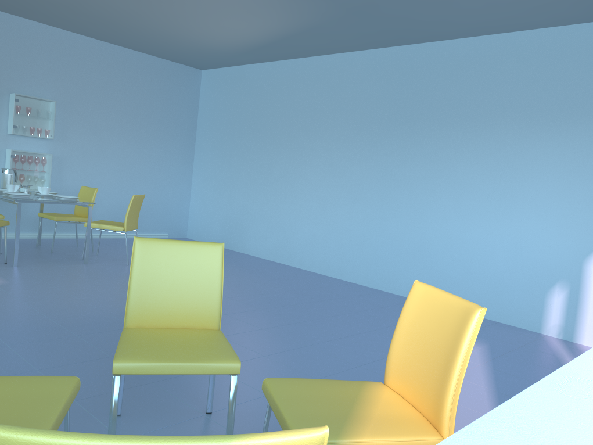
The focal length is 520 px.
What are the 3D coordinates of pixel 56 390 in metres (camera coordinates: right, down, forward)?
(-0.60, 0.42, 1.29)

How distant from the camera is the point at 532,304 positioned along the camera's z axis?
13.5 ft

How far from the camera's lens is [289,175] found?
6.19 metres

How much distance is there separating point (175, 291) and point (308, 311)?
7.04ft

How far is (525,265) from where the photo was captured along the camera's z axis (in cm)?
417

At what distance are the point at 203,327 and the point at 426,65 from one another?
13.1 feet

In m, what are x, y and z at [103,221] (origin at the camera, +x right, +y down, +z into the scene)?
(-1.99, -0.01, 5.30)

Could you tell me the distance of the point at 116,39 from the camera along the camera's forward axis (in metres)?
6.32

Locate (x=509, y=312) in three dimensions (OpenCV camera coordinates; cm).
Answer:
(176, 75, 425)

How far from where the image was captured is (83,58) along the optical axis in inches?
249

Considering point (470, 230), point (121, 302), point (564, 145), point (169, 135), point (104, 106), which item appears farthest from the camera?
point (169, 135)

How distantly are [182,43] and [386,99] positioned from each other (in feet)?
8.55

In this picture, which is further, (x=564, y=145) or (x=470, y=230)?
(x=470, y=230)

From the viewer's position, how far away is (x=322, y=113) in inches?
232

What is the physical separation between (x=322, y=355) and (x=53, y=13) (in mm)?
4760

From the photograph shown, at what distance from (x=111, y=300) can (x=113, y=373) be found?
2295 mm

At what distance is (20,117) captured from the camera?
5741 mm

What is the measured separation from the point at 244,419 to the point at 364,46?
4432 mm

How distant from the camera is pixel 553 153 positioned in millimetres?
4161

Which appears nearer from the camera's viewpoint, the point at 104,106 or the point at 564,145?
the point at 564,145

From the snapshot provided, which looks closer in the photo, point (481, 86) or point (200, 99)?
point (481, 86)

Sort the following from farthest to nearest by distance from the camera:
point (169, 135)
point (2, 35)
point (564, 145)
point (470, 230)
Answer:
point (169, 135) → point (2, 35) → point (470, 230) → point (564, 145)

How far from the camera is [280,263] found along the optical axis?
246 inches
